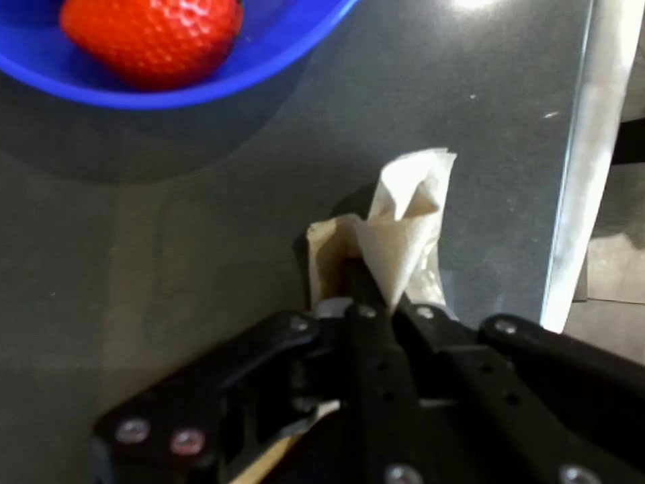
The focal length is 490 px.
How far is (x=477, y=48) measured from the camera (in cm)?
17.3

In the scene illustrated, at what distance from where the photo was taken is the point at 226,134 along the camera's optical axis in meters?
0.169

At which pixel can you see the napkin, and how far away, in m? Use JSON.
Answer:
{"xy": [405, 229], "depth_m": 0.139}

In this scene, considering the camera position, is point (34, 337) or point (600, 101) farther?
point (600, 101)

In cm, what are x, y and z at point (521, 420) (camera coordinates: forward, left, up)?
(8.4, -3.3, -2.9)

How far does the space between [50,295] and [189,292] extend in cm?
5.0

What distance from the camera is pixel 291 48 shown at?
12.5 centimetres

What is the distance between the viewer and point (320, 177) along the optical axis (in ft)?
0.565

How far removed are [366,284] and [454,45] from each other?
8.9 cm

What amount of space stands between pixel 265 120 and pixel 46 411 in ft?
0.433

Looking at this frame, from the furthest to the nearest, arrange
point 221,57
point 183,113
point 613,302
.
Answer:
point 613,302, point 183,113, point 221,57

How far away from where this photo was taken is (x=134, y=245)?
0.556ft

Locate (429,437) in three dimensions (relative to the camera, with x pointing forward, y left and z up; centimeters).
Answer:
(7.8, -1.7, -3.0)

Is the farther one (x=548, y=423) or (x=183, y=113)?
(x=183, y=113)

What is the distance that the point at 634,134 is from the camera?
78.6 cm

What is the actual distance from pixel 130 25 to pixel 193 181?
0.197 ft

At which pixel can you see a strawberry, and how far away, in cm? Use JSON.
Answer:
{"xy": [153, 40], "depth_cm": 12.3}

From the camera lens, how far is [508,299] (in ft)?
0.595

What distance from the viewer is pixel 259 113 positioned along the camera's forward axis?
0.169 meters
